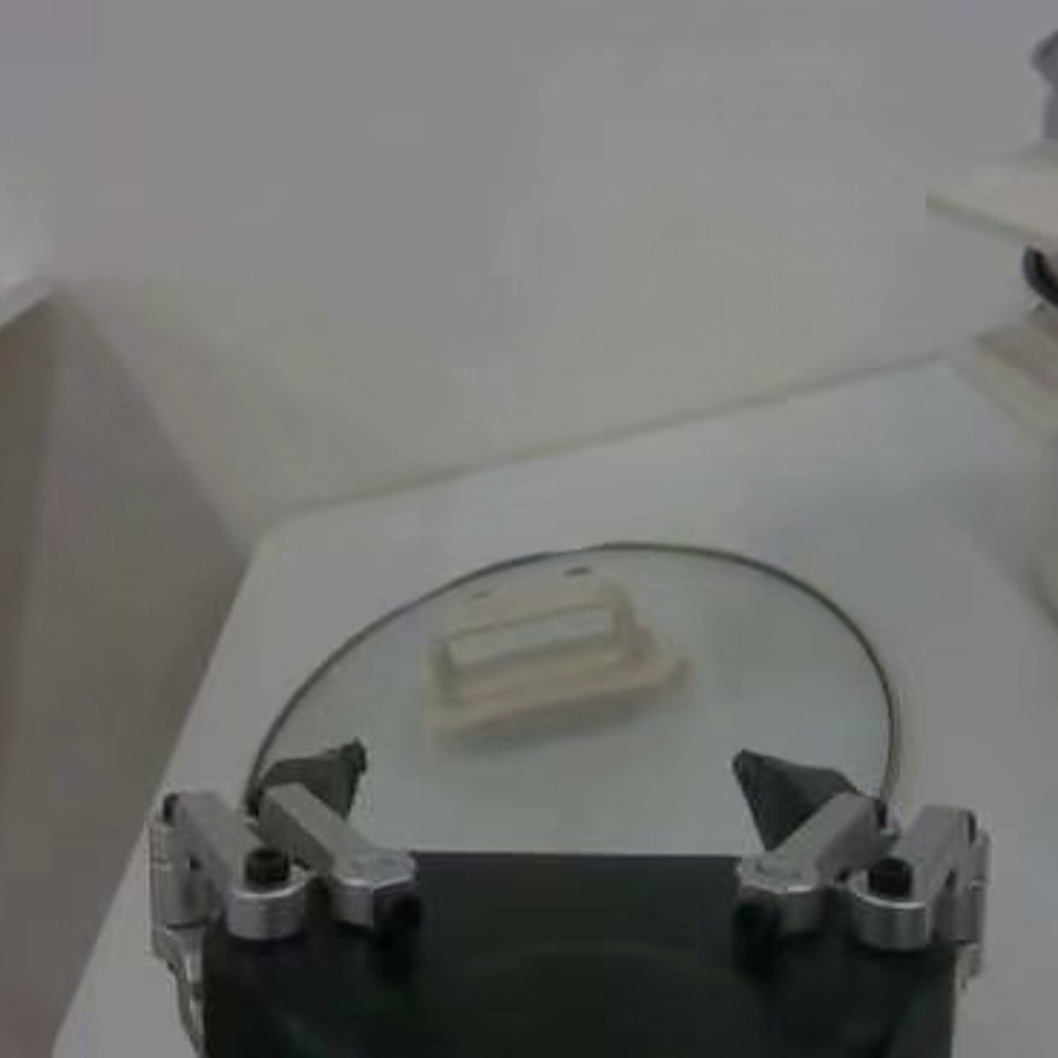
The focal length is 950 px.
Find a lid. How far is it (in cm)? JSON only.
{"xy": [553, 700], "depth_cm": 38.0}
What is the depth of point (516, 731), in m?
0.41
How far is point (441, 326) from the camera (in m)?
0.61
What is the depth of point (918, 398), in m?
0.59
